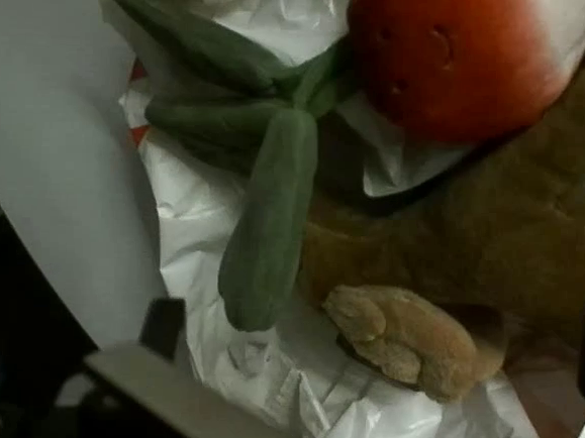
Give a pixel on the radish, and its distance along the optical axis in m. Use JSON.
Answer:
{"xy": [466, 5], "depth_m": 0.209}

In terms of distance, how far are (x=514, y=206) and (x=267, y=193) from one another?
8.6 cm

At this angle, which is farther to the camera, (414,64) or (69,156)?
(69,156)

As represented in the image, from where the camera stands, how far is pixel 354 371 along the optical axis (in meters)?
0.32

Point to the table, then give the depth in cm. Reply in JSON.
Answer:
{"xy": [1, 5], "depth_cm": 40.8}

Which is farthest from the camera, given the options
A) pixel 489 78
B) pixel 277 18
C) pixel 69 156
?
pixel 69 156

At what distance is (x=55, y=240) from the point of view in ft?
1.70

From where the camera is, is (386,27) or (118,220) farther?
(118,220)

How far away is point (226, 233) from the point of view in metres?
0.35

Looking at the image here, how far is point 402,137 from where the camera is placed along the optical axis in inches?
10.97

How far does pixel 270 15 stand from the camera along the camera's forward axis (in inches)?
10.99

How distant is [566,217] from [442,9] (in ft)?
0.29

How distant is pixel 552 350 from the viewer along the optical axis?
27.9 cm

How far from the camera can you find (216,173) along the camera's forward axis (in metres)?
0.34

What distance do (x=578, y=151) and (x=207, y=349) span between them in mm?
208

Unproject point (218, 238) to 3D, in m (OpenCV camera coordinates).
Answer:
(-0.036, 0.010, 0.357)

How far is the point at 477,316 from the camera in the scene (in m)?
0.29

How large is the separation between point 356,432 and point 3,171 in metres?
0.31

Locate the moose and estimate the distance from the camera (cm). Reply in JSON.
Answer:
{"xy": [538, 248], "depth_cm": 25.7}

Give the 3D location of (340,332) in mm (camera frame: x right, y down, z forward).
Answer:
(20, 47, 310)
